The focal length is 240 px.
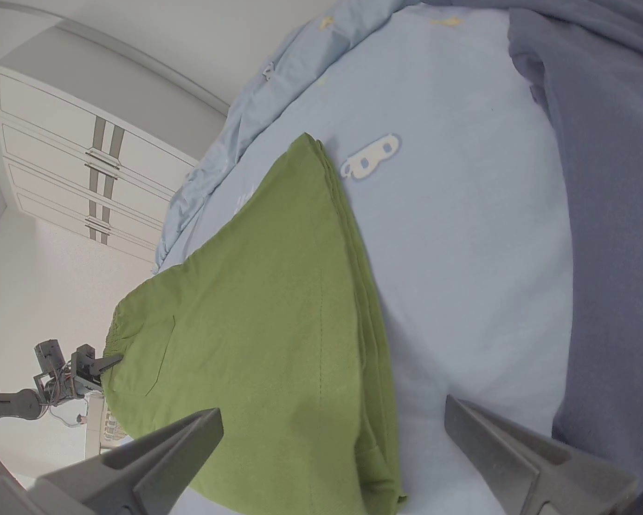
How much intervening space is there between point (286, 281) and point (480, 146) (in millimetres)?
133

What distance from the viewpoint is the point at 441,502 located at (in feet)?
0.165

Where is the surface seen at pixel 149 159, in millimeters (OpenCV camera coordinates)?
(-963, -575, 1160)

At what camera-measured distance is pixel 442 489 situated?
0.174ft

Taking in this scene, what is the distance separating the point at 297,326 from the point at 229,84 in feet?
5.598

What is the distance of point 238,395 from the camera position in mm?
121

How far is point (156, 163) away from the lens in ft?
3.897

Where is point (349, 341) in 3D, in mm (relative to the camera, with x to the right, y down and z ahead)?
(12, 35, 98)

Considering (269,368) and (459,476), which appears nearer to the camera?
(459,476)

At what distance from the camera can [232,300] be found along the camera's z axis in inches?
7.37

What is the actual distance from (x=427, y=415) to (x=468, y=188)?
0.326 feet

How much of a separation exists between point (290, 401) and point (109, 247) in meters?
2.776

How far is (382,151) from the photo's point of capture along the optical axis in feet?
0.522

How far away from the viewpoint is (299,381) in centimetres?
9.8

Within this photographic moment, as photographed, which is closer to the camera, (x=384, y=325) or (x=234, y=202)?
(x=384, y=325)

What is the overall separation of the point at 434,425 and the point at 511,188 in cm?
10.0

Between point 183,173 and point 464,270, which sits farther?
point 183,173

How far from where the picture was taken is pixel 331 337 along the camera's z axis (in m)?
0.103

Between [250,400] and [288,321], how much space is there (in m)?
0.048

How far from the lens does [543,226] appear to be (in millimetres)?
70

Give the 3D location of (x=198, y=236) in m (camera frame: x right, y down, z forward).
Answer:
(-0.282, -0.054, 0.522)

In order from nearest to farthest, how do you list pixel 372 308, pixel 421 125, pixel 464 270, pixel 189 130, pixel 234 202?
pixel 464 270, pixel 372 308, pixel 421 125, pixel 234 202, pixel 189 130

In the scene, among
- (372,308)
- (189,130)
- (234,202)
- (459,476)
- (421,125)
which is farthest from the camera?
(189,130)
